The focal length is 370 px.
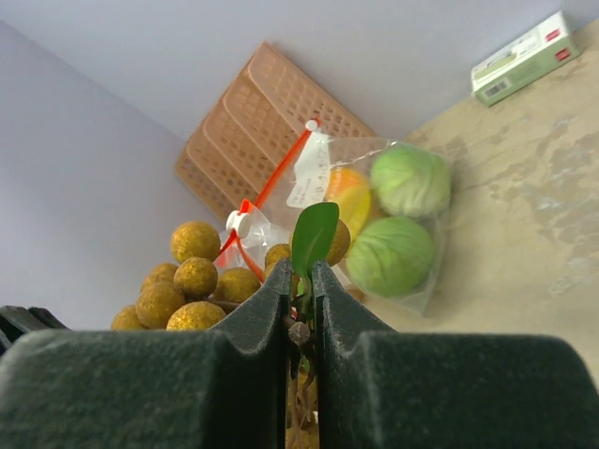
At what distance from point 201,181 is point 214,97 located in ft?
0.595

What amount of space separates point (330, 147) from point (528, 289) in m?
0.274

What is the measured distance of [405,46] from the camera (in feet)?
1.687

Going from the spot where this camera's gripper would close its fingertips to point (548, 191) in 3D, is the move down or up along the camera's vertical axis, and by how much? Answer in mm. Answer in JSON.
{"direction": "up", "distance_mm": 54}

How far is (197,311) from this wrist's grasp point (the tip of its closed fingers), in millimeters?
49

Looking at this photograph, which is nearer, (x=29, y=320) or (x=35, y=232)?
(x=29, y=320)

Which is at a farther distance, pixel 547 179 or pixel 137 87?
pixel 137 87

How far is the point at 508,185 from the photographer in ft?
1.323

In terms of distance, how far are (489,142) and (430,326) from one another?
0.803ft

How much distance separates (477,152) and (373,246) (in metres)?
0.200

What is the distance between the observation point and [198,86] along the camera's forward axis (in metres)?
0.667

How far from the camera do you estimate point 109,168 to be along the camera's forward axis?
0.683 meters

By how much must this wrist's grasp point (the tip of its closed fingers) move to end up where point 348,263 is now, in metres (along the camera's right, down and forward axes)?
(0.051, 0.024, 0.283)

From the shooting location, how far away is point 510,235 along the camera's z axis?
1.221 feet

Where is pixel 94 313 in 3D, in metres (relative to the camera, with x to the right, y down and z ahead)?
(-0.349, 0.139, 0.600)

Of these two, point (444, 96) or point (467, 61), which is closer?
point (467, 61)

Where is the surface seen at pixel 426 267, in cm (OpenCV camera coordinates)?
(13.0, 4.1, 39.6)

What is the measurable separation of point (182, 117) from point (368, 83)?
0.384m

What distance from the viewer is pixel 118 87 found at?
713 millimetres

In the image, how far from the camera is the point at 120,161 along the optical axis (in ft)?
2.293

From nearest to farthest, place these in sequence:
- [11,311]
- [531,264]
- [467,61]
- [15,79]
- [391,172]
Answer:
[11,311]
[531,264]
[391,172]
[467,61]
[15,79]

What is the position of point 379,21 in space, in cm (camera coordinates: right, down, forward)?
(10.1, -28.3, 49.7)

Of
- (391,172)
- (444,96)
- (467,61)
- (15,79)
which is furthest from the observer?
(15,79)

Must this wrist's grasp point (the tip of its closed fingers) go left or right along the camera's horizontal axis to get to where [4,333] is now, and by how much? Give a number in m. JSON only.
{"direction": "left", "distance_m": 0.154}

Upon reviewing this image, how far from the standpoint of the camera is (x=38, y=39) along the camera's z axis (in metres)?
0.661

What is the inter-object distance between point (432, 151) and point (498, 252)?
0.222 meters

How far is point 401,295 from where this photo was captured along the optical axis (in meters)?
0.403
